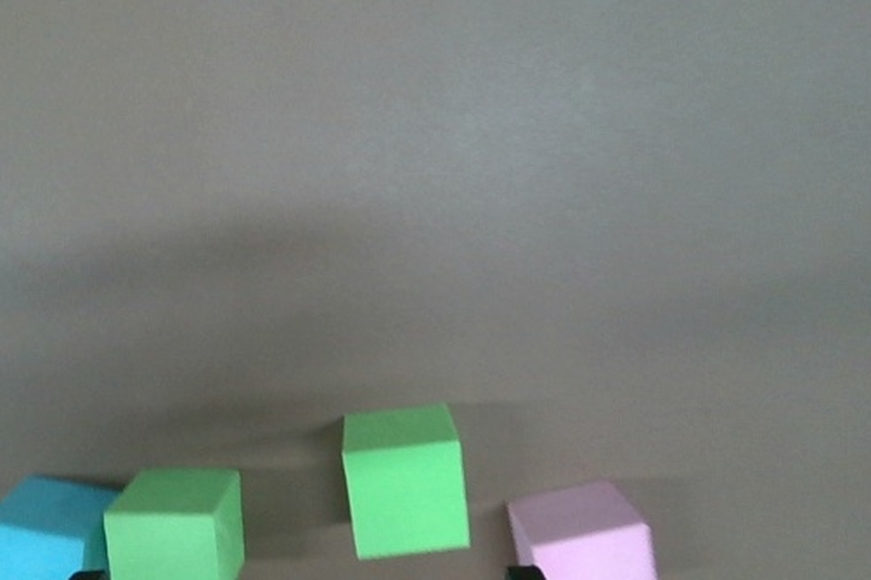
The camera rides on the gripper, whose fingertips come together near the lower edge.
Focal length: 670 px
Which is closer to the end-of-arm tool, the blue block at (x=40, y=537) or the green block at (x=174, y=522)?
The green block
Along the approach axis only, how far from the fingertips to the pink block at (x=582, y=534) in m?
~0.185 m
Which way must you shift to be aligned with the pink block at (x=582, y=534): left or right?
Right
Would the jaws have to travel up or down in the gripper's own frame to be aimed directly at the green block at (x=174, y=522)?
Down
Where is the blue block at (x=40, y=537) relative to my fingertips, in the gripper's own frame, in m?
Left by 0.154 m, down by 0.071 m, forward by 0.185 m
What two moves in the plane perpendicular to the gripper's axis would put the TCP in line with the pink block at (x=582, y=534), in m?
Right by 0.135 m, down by 0.069 m
